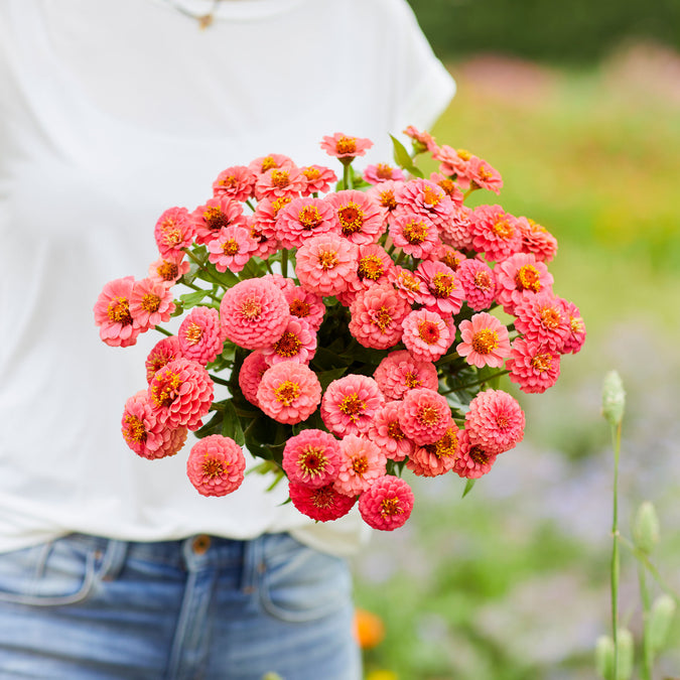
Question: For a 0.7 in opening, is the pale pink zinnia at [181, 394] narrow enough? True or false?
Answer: False.

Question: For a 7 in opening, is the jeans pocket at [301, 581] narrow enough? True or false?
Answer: True.

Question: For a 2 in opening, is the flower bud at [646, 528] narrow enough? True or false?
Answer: True.

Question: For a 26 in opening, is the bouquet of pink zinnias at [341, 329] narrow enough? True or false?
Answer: True.

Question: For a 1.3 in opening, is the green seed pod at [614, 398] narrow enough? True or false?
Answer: True.

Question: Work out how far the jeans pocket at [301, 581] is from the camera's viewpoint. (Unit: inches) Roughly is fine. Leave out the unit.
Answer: 46

